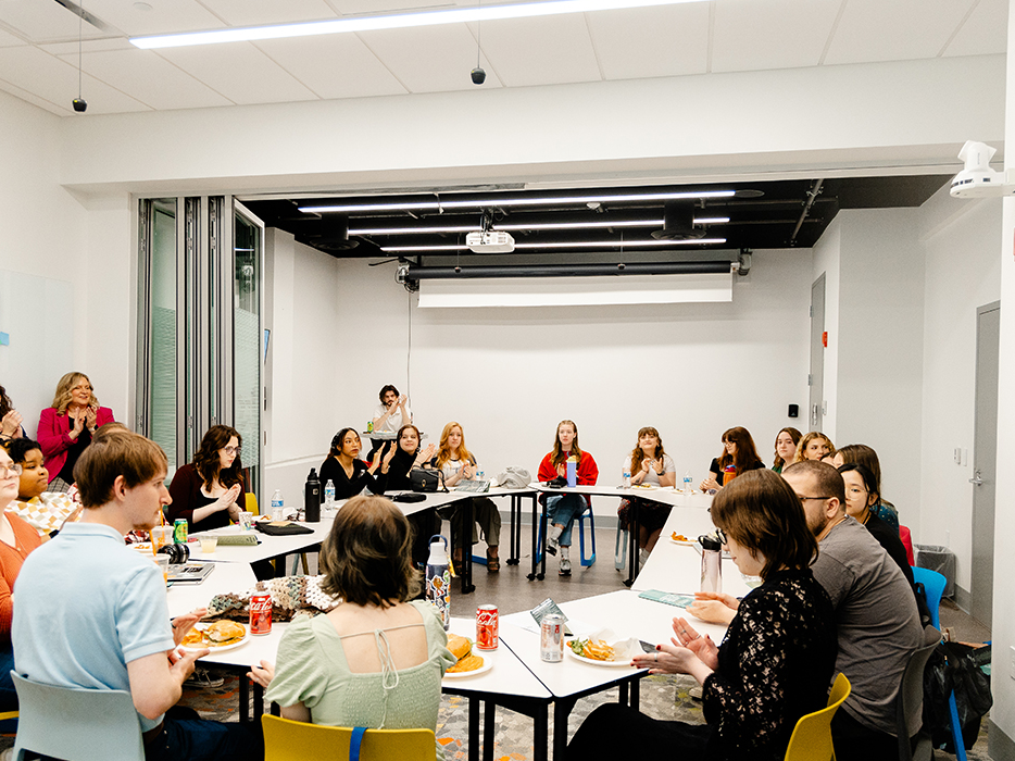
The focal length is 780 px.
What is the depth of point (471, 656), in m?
2.293
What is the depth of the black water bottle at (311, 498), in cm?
478.9
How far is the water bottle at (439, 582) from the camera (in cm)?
270.9
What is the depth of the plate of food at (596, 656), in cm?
235.5
